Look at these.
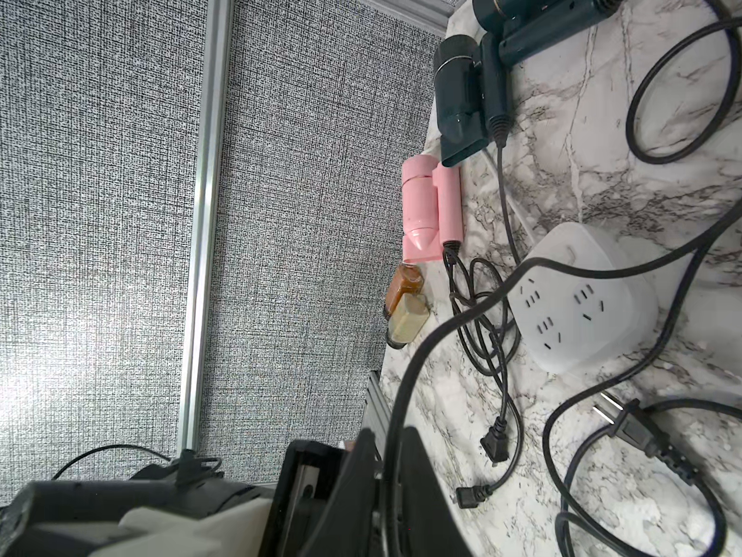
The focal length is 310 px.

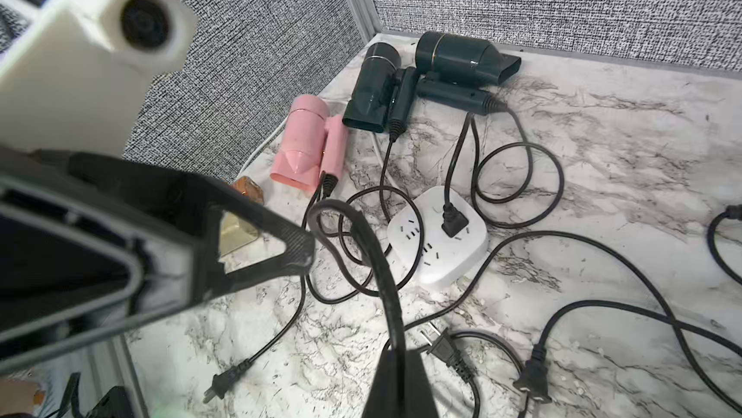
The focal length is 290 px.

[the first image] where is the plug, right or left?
Right

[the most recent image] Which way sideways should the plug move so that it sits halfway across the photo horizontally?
Right

